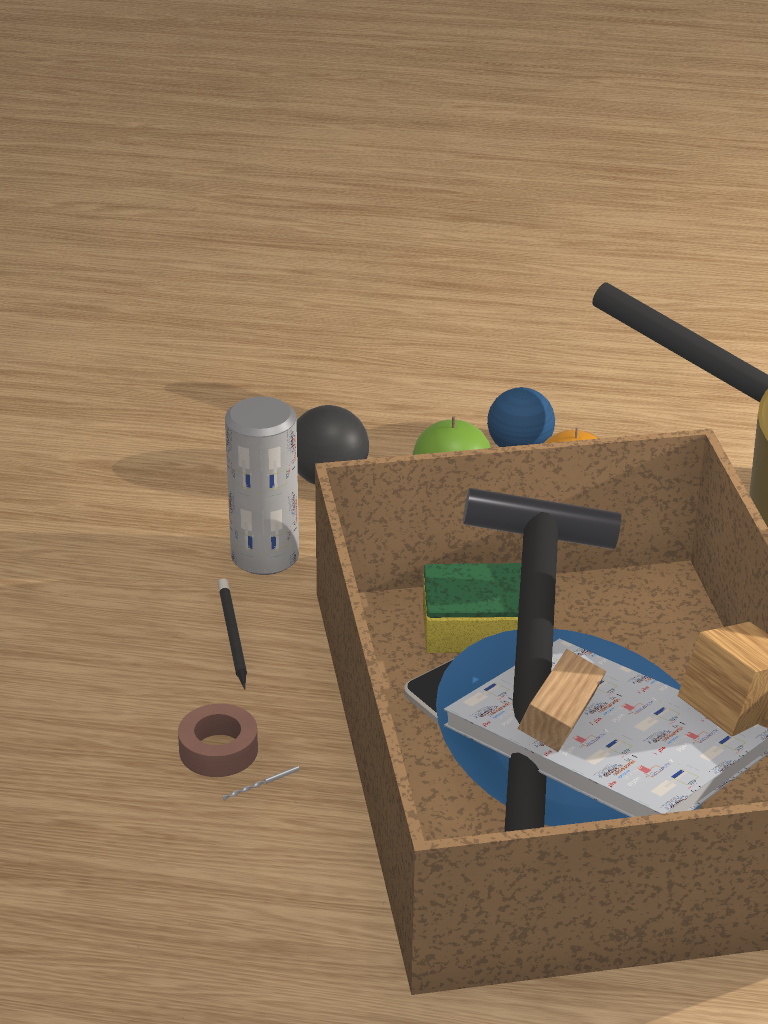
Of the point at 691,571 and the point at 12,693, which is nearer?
the point at 12,693

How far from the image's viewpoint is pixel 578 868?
3.805ft

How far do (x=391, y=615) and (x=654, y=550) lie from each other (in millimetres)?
214

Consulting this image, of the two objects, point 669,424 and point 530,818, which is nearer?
point 530,818

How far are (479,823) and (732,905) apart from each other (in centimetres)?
18.8

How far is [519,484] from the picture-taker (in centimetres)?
148.5

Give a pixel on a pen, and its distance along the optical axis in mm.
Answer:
(232,631), 1470 mm

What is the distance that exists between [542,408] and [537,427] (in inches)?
0.67

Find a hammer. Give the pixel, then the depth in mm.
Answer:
(535, 611), 1356 mm

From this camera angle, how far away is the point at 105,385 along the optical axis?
1.766 metres

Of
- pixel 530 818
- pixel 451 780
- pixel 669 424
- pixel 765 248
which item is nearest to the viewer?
pixel 530 818

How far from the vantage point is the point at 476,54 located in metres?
2.393

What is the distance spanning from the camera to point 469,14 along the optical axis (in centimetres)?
249.9

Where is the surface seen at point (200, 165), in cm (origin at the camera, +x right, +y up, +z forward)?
(-19.6, 37.1, 213.5)

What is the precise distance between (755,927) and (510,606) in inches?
12.63

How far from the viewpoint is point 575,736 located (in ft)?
4.196

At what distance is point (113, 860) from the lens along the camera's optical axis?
1.288m

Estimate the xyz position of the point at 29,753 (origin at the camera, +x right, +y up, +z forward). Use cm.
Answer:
(-24.4, -16.6, 137.1)

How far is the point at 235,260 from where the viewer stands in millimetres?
1960
